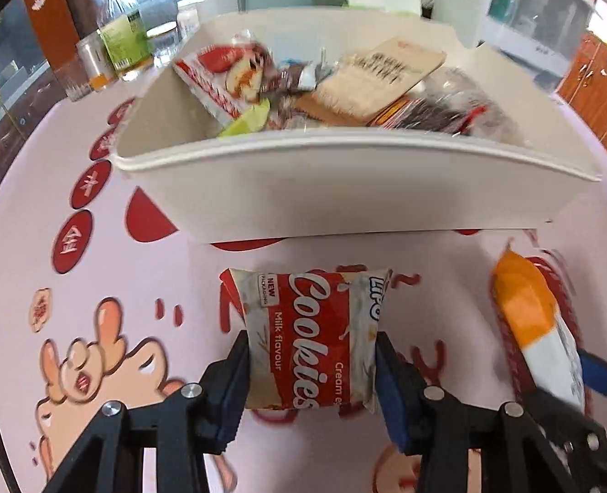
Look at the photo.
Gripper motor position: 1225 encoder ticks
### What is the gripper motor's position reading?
1225 encoder ticks

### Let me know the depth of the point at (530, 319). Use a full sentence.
The distance from the camera to the point at (530, 319) is 11.4 cm.

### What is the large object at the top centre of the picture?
It is an off-white bin with snack packets and wrappers in it.

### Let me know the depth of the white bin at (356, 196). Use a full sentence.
The estimated depth of the white bin at (356, 196) from the camera is 13.9 cm.

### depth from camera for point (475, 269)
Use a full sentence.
Point (475, 269) has a depth from the camera of 16.7 cm.

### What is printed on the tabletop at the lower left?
There is a cartoon hand printed there.

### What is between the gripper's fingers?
A packet of cookies

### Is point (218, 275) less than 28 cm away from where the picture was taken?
yep

